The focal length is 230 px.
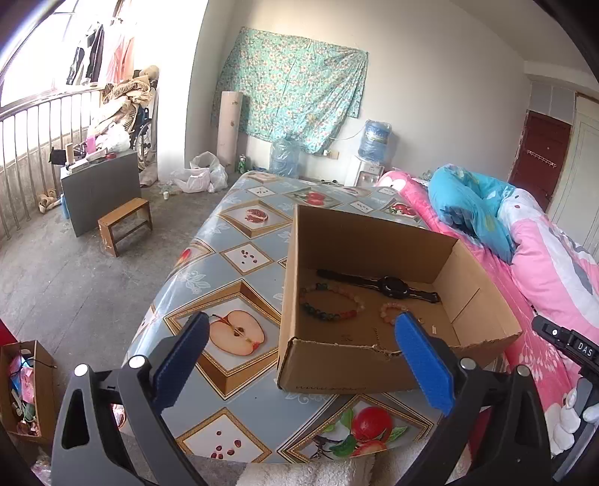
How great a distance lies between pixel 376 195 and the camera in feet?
2.450

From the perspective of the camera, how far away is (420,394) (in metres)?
0.220

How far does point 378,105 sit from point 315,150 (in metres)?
0.767

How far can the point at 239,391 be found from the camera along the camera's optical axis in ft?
0.658

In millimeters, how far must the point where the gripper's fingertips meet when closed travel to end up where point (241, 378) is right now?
144

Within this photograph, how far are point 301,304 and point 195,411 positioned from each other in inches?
7.72

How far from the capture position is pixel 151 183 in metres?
1.536

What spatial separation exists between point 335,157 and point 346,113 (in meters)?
0.456

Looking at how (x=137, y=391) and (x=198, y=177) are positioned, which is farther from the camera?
(x=198, y=177)

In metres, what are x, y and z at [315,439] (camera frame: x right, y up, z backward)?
(0.015, -0.185, -0.172)

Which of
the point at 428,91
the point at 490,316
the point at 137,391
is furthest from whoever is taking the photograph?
the point at 428,91

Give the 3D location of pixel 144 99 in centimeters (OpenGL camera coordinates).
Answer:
(-124.8, 123.3, -122.7)

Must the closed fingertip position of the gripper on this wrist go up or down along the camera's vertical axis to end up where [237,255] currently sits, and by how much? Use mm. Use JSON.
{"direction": "up", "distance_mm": 30}

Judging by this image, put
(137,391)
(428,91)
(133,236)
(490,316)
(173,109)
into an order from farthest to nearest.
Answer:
(428,91), (173,109), (133,236), (490,316), (137,391)

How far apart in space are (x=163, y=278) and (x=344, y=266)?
0.837 m

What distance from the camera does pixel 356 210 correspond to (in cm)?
62.7

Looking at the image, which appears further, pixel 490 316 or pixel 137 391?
pixel 490 316

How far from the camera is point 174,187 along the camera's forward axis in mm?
1516

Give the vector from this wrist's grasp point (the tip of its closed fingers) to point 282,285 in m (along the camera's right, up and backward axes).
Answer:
(-0.026, -0.015, -0.213)

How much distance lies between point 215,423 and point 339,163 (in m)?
2.249

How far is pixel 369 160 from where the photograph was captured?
191.2cm

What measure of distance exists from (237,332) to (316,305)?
115mm

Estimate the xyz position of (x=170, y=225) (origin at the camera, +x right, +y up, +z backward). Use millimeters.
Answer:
(-751, 154, -1182)

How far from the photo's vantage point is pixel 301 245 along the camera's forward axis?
13.86 inches

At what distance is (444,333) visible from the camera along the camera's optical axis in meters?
0.302

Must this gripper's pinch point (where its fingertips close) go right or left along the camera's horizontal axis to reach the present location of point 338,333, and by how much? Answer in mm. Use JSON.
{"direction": "right", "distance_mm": 51}

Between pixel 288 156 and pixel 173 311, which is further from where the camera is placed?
pixel 288 156
